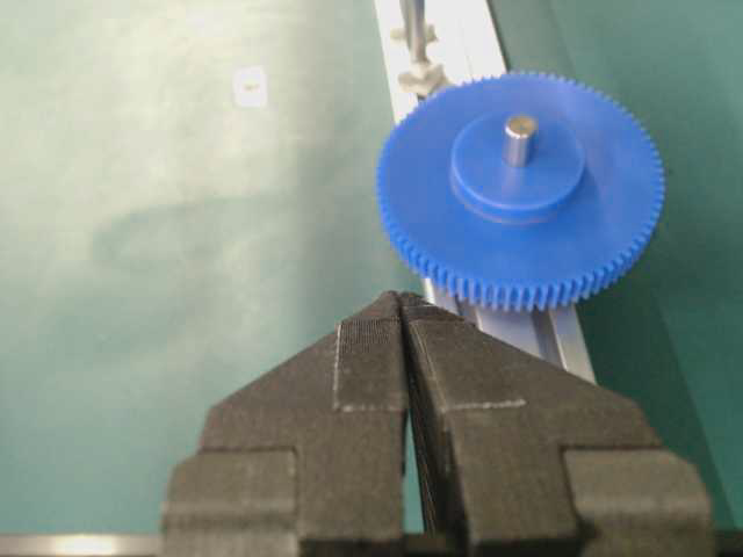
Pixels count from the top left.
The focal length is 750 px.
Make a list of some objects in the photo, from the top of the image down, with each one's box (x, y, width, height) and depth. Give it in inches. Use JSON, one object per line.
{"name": "metal shaft", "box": [401, 0, 27, 63], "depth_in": 15.5}
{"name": "aluminum rail", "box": [375, 0, 221, 383], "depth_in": 16.9}
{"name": "blue plastic gear", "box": [377, 73, 287, 238], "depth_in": 12.4}
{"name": "metal shaft", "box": [503, 115, 35, 52], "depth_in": 12.1}

